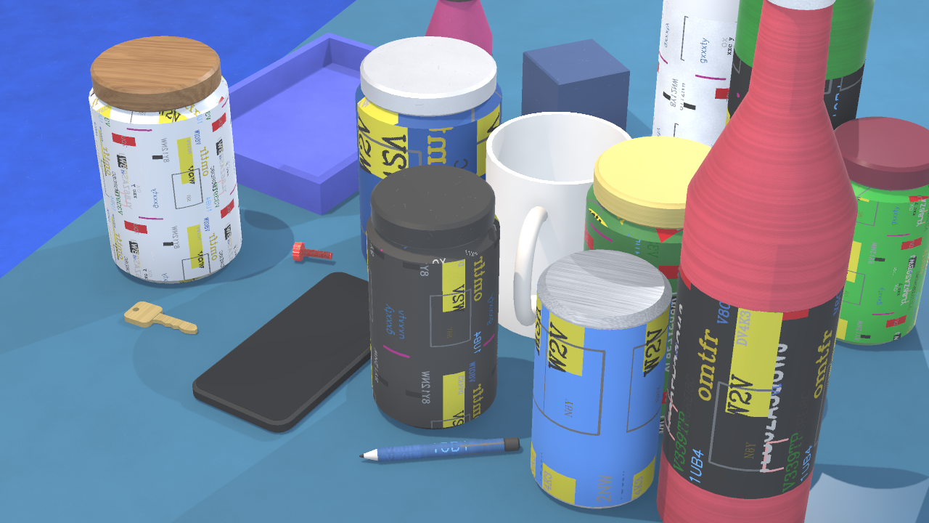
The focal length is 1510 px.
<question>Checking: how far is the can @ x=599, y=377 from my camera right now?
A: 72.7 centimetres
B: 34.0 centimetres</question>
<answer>A: 72.7 centimetres</answer>
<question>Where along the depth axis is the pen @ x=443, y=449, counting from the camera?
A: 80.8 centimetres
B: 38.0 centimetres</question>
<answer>A: 80.8 centimetres</answer>
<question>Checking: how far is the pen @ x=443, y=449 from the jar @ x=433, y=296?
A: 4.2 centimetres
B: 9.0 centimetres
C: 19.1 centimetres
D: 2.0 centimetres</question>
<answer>B: 9.0 centimetres</answer>
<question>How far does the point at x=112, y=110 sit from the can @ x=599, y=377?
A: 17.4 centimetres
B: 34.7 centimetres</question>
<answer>B: 34.7 centimetres</answer>
